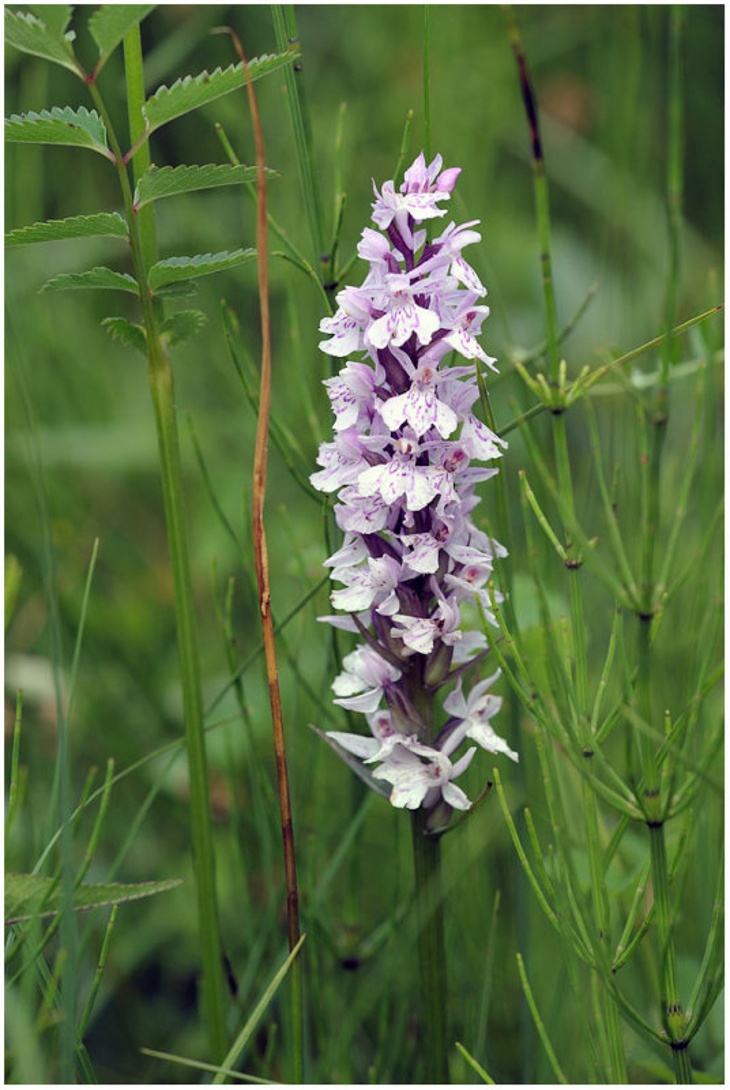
<question>How long is the serrated green leaf located at (209, 87), measured along its longest visible side?</question>
<answer>27 millimetres</answer>
<question>How wide should I open the fingers to get around the orchid stem located at (429, 947)?</question>
<answer>4 millimetres</answer>
